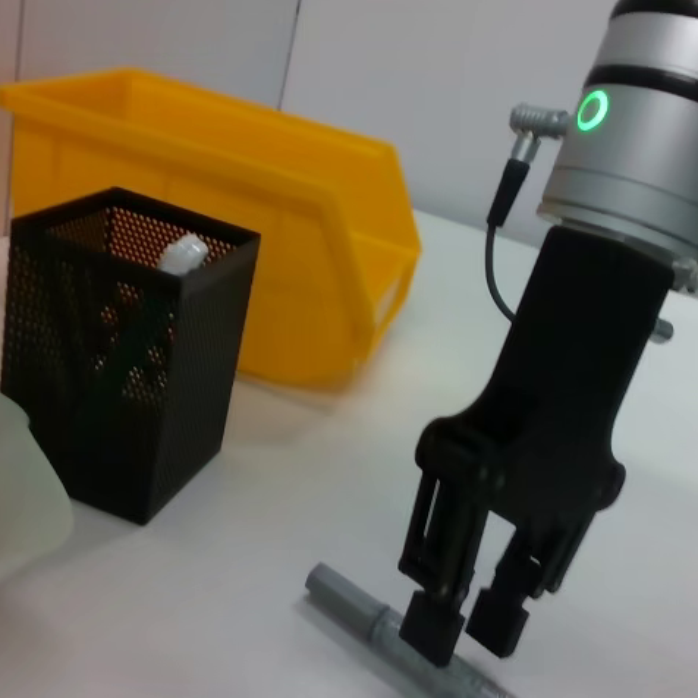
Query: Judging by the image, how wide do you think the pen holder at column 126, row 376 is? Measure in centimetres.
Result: I'd put it at 9.5 cm.
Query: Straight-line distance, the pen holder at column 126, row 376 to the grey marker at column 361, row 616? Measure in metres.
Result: Estimated: 0.124 m.
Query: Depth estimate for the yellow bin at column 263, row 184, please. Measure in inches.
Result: It's about 17.2 in away.
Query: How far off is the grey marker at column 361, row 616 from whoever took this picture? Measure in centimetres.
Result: That's 32.6 cm.
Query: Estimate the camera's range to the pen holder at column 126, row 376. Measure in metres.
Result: Approximately 0.337 m.
